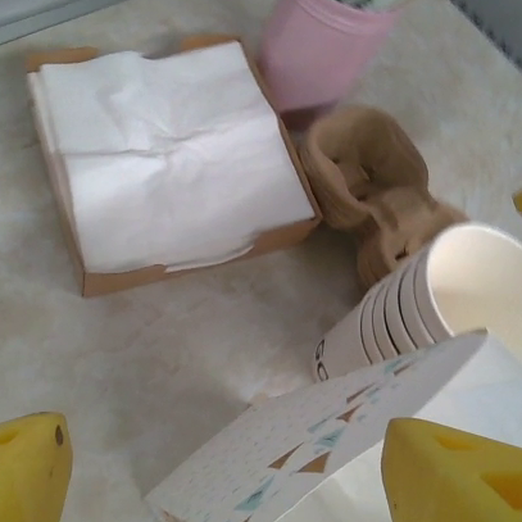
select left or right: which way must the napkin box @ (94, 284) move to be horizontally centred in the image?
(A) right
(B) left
A
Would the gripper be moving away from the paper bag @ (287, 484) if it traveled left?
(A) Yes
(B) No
A
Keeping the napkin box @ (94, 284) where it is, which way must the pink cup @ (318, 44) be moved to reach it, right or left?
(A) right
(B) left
B
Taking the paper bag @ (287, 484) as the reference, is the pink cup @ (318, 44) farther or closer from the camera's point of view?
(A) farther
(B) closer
A
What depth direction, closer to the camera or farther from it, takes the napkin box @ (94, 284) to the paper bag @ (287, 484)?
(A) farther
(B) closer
B
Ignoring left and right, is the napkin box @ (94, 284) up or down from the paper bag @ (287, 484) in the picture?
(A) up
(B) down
A
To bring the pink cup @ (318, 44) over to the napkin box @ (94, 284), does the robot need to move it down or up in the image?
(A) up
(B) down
B
